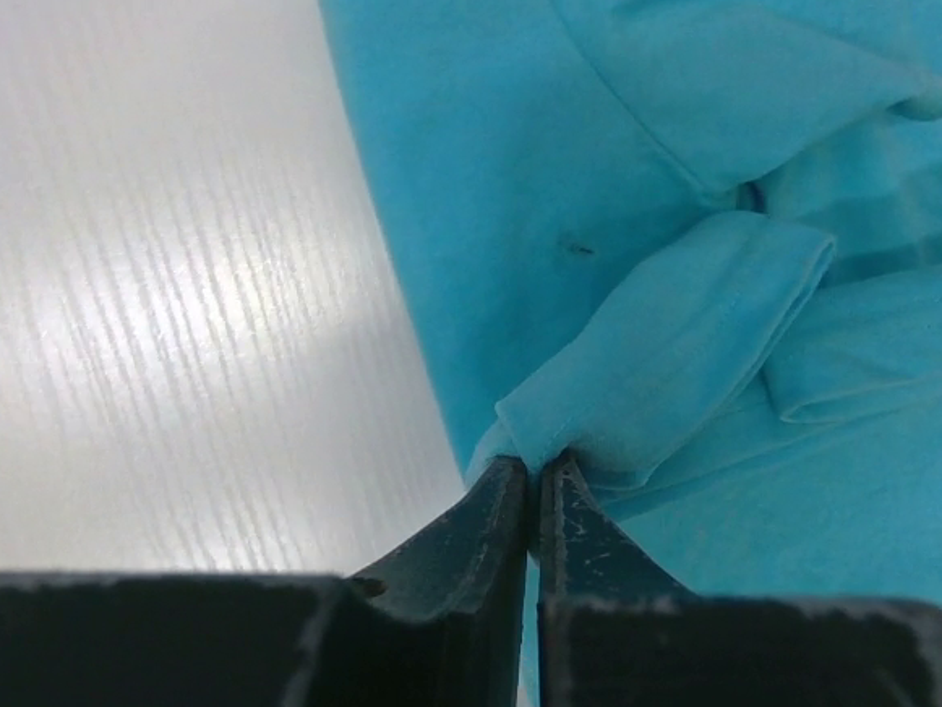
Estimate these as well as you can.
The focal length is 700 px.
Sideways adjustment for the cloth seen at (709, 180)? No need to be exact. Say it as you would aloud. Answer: right by four centimetres
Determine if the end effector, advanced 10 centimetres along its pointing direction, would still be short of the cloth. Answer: no
